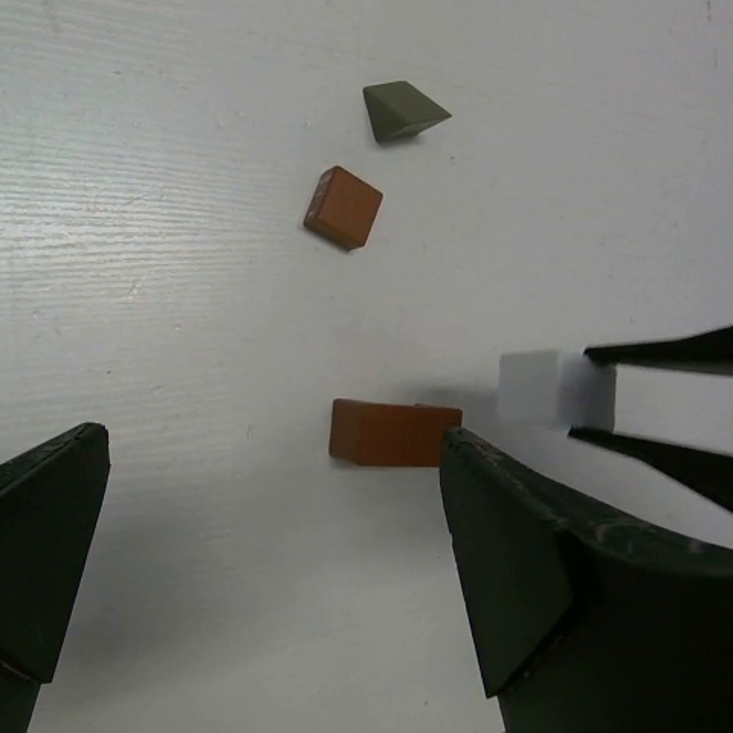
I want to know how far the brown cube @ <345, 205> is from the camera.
The brown cube @ <345, 205> sits about 28.9 cm away.
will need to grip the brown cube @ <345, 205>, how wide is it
3.2 cm, roughly.
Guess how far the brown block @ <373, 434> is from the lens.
28.1 cm or so.
